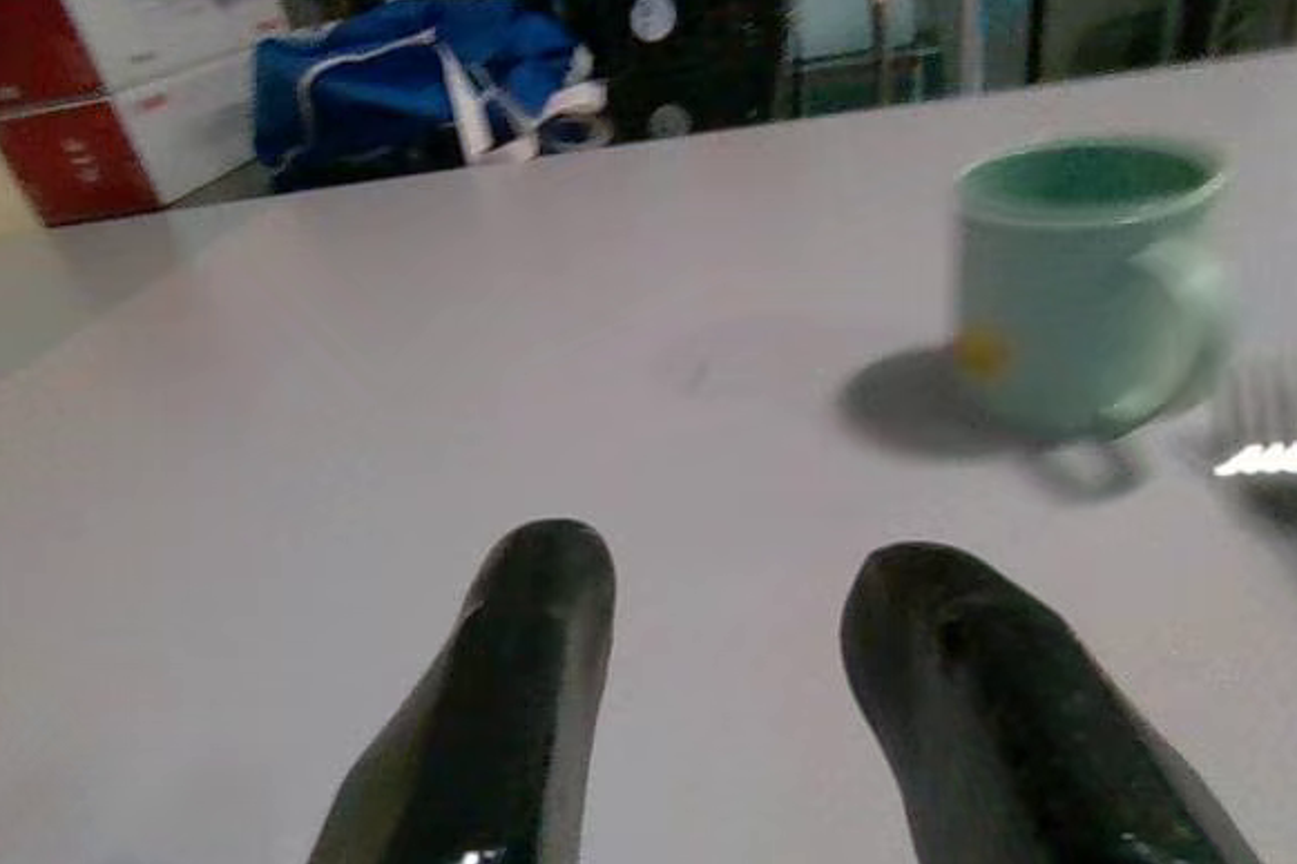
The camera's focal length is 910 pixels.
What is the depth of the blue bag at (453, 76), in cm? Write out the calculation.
Real span ≈ 33.5 cm
Endpoints: (256, 100), (591, 60)
Apparent span = √((591 − 256)² + (100 − 60)²) = 337 px
Depth = focal length × real span ÷ apparent span = 910 × 33.5 ÷ 337 = 90.5 cm
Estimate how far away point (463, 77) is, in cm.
82.2
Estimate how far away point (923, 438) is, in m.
0.31
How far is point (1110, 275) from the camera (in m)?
0.25
